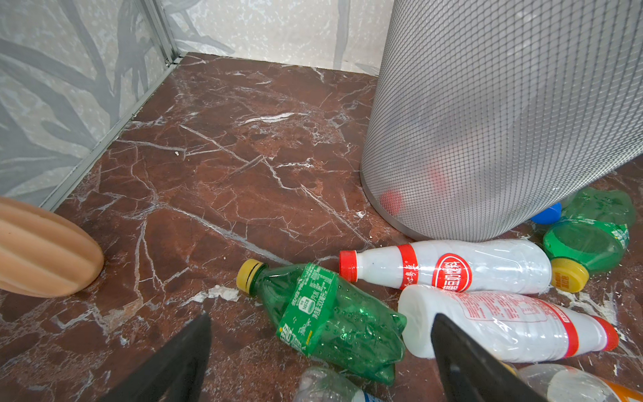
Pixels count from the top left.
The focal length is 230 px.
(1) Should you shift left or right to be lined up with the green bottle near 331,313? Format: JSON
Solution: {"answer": "right"}
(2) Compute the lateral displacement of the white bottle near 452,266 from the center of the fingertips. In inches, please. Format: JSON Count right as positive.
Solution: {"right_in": 5}
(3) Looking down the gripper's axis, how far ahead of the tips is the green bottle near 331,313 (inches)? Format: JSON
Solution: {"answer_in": 3}
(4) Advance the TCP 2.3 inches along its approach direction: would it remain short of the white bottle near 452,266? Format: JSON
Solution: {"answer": true}
